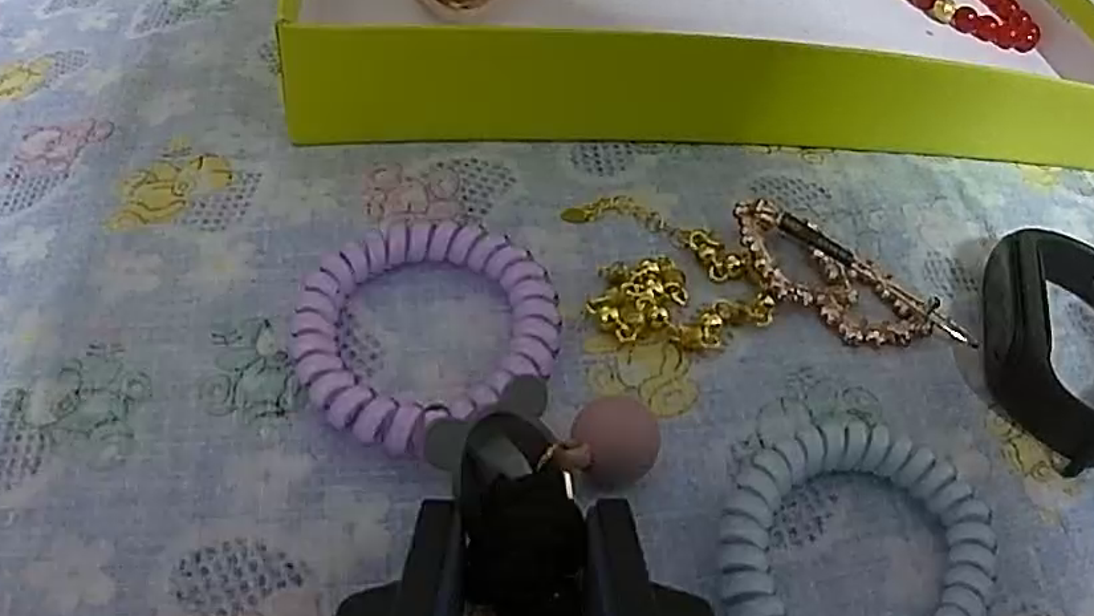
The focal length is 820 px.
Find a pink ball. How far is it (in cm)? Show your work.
Position in the image: (619, 445)
Endpoints: (578, 413), (649, 470)
Span in pixels = √((649 - 578)² + (470 - 413)²) = 91 px
Physical span ≈ 1.5 cm
Distance = focal length × physical span / span in pixels = 820 × 1.5 / 91 = 13.5 cm
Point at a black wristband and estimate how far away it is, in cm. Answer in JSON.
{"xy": [1077, 352], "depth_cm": 16.6}
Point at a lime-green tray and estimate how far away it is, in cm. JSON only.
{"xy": [719, 86], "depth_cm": 18.6}
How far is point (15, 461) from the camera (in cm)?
12.9
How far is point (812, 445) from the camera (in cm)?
13.7
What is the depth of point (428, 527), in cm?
11.2
